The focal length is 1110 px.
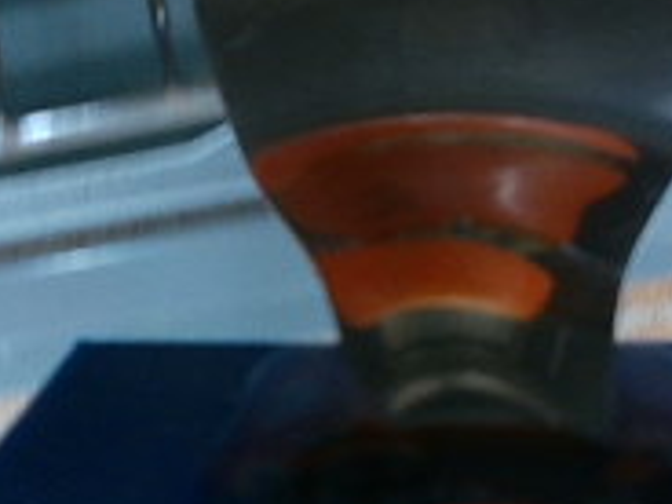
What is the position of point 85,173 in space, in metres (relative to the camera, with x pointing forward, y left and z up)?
(0.159, 0.035, 0.011)

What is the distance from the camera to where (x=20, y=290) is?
17.8cm

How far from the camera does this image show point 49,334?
0.589ft

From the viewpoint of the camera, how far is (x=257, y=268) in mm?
175

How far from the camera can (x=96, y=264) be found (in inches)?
6.94

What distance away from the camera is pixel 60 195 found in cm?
16.1

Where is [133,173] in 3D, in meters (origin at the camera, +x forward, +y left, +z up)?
(0.158, 0.029, 0.011)

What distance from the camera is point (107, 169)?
0.520ft

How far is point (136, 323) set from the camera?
178 millimetres

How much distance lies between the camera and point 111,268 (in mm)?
176

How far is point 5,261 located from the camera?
0.175 m
